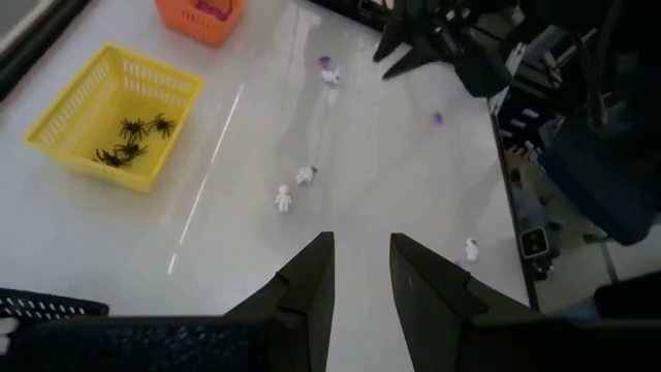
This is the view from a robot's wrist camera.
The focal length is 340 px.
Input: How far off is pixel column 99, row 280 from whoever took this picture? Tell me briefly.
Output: 12.4 inches or so.
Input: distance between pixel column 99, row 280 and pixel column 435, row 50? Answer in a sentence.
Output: The distance is about 15.1 inches.
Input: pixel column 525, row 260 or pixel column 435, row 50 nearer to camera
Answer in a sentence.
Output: It's pixel column 435, row 50.
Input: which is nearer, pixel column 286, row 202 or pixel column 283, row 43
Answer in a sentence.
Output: It's pixel column 286, row 202.
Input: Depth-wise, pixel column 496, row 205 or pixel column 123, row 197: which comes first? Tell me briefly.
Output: Pixel column 123, row 197, by the look of it.
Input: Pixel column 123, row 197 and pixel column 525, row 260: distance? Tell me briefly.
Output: Close to 22.6 inches.
